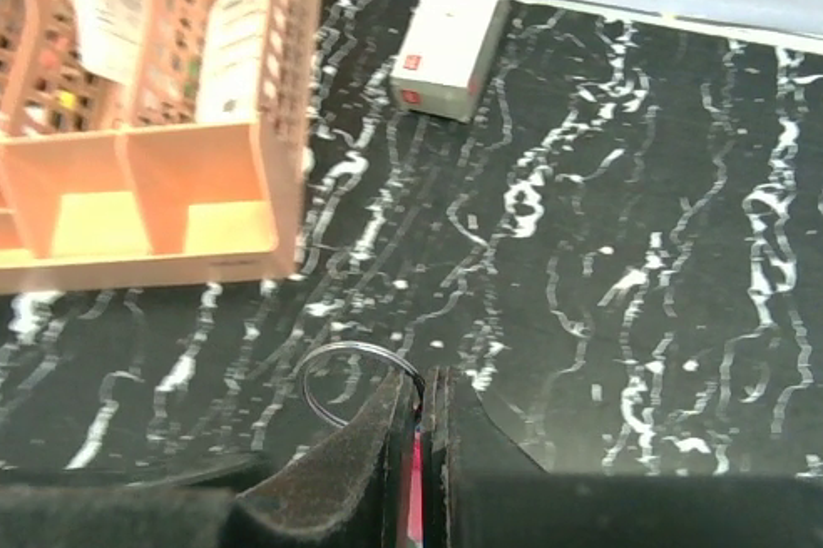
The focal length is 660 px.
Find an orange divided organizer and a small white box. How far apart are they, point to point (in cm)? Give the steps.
Orange divided organizer: at (67, 181), depth ≈ 43.6 cm
Small white box: at (459, 22), depth ≈ 46.8 cm
Difference across the image ≈ 28.7 cm
Depth difference = 46.8 - 43.6 = 3.2 cm
Distance = √(difference across the image² + depth difference²) = √(28.7² + 3.2²) = 28.9 cm
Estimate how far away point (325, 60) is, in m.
0.511
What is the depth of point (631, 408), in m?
0.391
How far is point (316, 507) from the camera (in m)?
0.072
